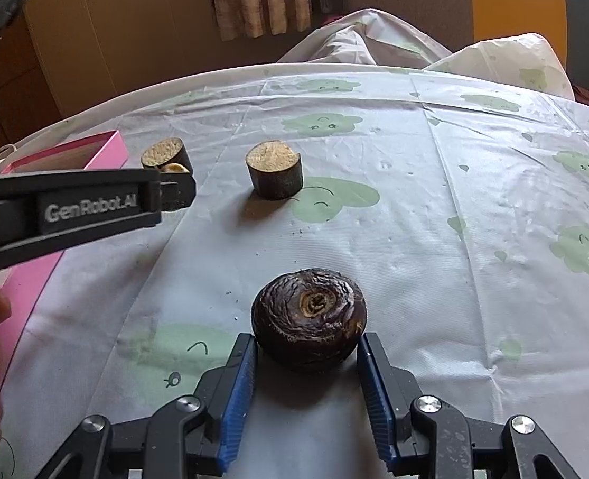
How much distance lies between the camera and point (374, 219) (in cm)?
17.7

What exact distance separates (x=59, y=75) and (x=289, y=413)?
1.838 metres

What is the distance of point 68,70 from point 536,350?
184.2 centimetres

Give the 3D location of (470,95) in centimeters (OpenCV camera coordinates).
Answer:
(19.1, -16.2, 29.6)

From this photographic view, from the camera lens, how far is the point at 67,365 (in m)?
0.128

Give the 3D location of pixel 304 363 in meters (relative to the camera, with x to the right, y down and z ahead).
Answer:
(0.003, 0.043, 0.107)

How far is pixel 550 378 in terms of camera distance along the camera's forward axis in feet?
0.313

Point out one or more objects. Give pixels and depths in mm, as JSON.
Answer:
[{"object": "dark wrinkled round fruit", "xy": [309, 318], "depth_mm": 112}]

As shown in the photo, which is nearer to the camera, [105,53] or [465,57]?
[465,57]

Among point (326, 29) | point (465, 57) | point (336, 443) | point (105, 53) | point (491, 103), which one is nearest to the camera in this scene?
point (336, 443)

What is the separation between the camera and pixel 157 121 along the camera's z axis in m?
0.321

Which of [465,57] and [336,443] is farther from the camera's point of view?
[465,57]

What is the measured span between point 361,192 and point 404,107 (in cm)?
14.0

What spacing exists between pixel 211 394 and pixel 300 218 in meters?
0.119

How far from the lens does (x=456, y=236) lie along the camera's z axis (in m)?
0.160

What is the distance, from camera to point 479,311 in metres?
0.126

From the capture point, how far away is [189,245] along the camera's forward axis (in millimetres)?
181

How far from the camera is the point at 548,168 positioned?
7.70 inches
